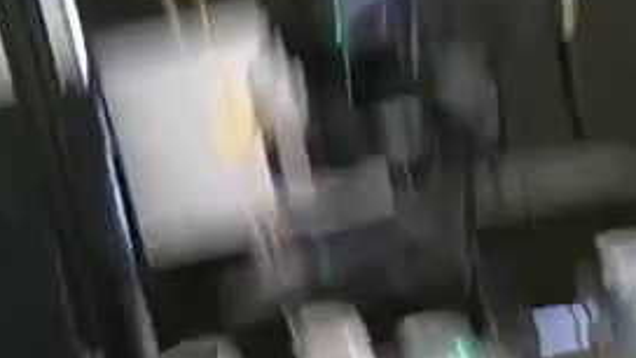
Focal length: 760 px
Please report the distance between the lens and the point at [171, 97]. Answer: 326.1 cm.
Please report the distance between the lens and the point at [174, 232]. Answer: 329.0 cm.
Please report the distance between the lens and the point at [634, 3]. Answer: 296.4 cm.
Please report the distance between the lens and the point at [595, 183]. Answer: 292.3 cm.
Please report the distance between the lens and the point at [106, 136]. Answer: 333.8 cm.
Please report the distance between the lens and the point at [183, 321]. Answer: 331.3 cm.
